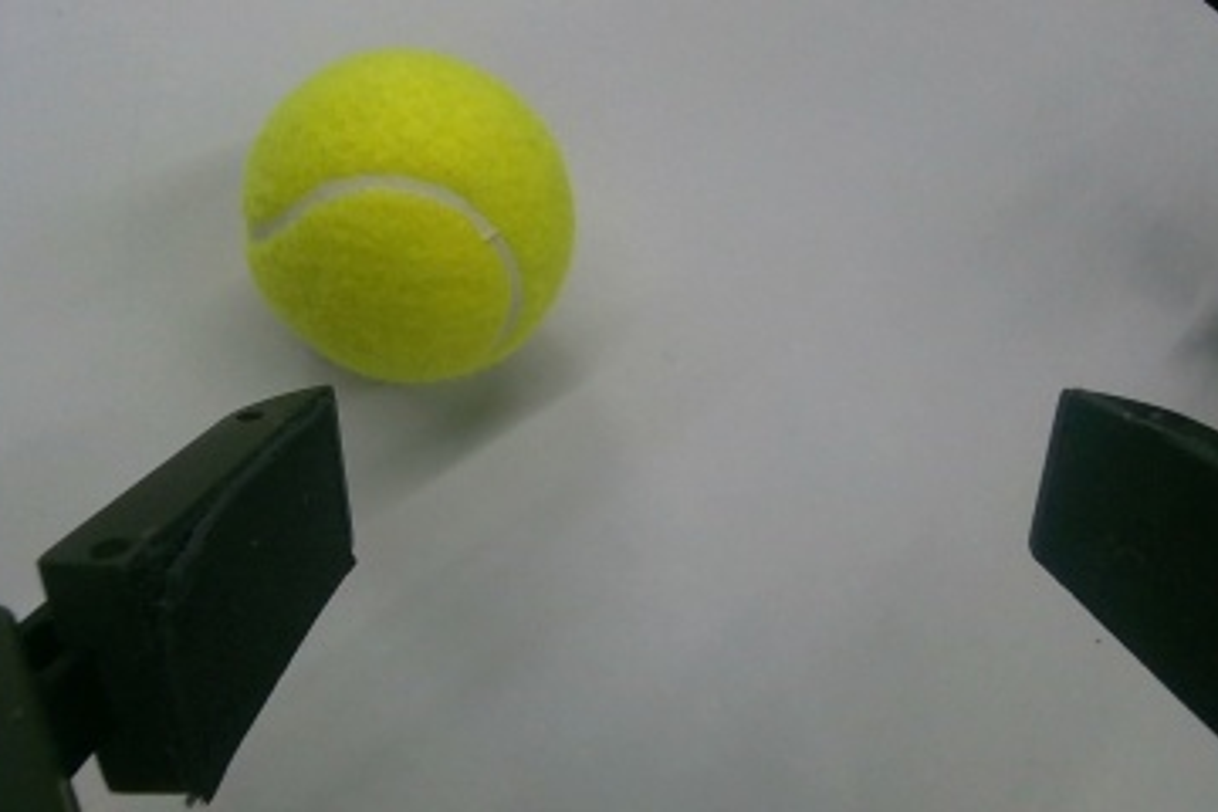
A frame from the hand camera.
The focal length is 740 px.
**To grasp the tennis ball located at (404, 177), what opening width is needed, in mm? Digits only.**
59

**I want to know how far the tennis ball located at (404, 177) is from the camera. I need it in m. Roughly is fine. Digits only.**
0.12

